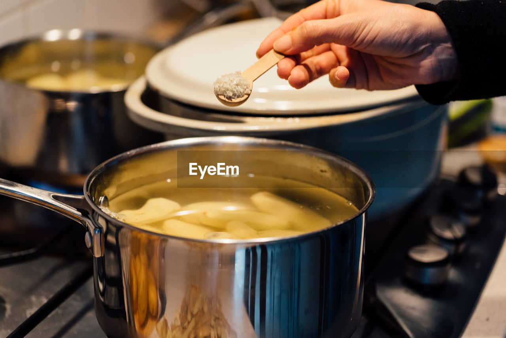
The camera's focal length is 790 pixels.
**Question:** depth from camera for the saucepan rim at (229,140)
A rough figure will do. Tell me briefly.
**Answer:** It's roughly 0.62 m from the lens.

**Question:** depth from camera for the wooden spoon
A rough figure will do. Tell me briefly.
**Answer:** It's roughly 0.59 m from the lens.

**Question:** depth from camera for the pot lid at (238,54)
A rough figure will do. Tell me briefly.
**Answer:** It's roughly 0.72 m from the lens.

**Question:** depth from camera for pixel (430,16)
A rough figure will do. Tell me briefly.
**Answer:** It's roughly 0.63 m from the lens.

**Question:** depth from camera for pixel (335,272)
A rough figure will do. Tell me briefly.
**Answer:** It's roughly 0.52 m from the lens.

